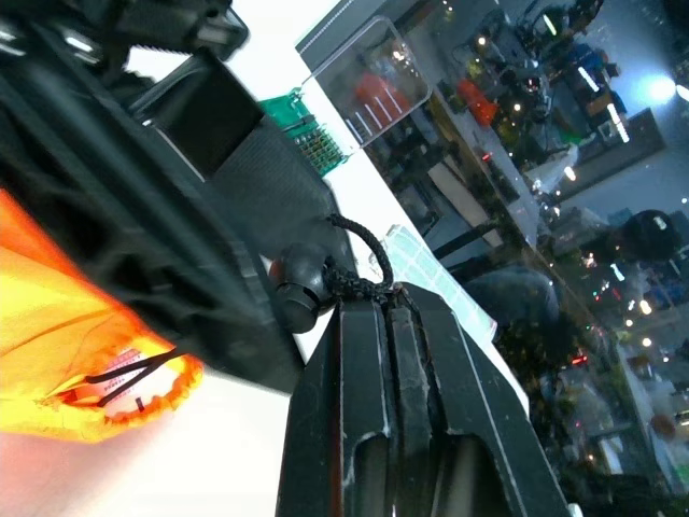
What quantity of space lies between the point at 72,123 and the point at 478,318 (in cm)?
60.4

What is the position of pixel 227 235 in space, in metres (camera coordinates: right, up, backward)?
(-0.021, 0.004, -0.079)

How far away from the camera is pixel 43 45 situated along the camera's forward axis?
71mm

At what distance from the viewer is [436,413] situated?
62 mm

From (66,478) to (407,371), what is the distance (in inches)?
7.66

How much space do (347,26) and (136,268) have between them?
80.2 cm

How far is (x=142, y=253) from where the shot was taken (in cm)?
7.2

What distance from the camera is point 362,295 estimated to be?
8.8 centimetres

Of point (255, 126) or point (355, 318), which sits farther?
point (255, 126)

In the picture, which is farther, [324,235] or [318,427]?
[324,235]

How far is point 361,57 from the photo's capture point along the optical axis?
50.7 cm

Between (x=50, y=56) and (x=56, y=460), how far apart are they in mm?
184

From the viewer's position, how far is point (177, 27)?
0.095 metres

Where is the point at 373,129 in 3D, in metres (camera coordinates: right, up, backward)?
(0.042, 0.156, -0.531)

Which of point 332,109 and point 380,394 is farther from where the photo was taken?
point 332,109

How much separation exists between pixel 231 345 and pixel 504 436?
54mm

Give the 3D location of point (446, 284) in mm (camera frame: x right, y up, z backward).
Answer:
(149, -42, -594)

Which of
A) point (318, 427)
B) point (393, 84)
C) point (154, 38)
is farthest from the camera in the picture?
point (393, 84)

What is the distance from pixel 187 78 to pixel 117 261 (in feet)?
0.194

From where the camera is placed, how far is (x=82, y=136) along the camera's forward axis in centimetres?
7.0

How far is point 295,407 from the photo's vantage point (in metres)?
0.063

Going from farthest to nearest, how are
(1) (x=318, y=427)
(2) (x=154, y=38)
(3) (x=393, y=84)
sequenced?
(3) (x=393, y=84), (2) (x=154, y=38), (1) (x=318, y=427)

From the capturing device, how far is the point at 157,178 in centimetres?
7.4
